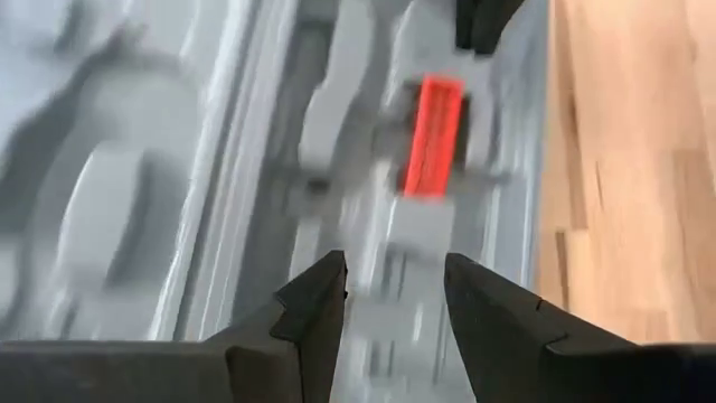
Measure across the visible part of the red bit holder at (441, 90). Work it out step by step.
Actual size ~ 2.0 cm
Edge pixels: (414, 134), (456, 141)
Size in pixels = sqrt((456 - 414)**2 + (141 - 134)**2) = 43 px
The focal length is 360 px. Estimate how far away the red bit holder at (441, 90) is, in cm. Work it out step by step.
Distance = focal length * actual size / size in pixels = 360 * 2.0 / 43 = 16.7 cm
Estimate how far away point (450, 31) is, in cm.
17.6
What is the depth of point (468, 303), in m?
0.09
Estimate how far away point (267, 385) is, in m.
0.04
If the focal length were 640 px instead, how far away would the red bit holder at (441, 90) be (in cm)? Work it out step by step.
Distance = focal length * actual size / size in pixels = 640 * 2.0 / 43 = 29.8 cm
